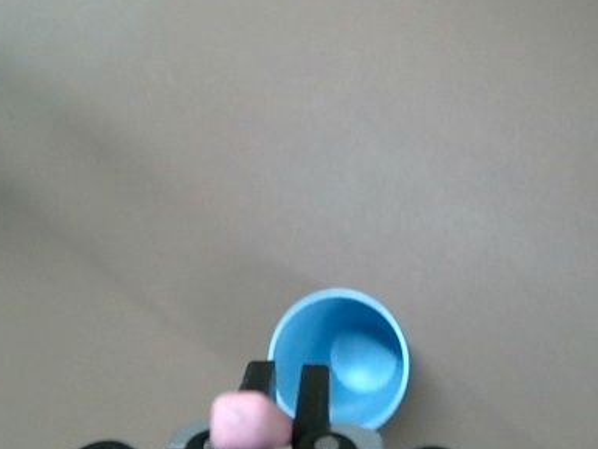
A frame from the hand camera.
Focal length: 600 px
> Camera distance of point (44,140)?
533mm
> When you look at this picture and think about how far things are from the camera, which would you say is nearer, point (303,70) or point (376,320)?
point (376,320)
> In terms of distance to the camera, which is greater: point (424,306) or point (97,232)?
point (97,232)
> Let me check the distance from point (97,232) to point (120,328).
82mm
